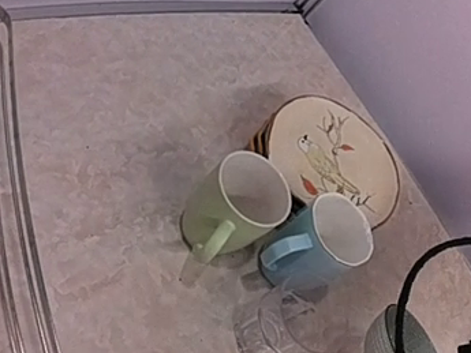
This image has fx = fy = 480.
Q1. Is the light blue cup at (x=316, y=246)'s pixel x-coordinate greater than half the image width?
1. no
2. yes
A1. 2

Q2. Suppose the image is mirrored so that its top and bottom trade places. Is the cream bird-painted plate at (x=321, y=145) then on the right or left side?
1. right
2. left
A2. 1

